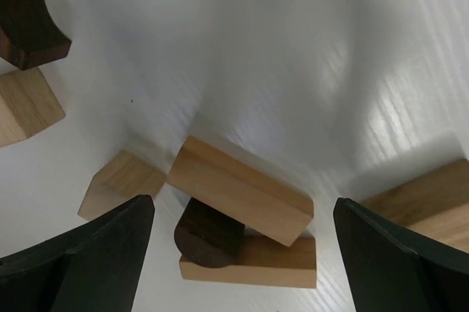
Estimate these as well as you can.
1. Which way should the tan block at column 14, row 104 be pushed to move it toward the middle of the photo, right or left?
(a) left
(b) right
b
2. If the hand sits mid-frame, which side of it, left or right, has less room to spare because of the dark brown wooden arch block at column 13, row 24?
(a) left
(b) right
a
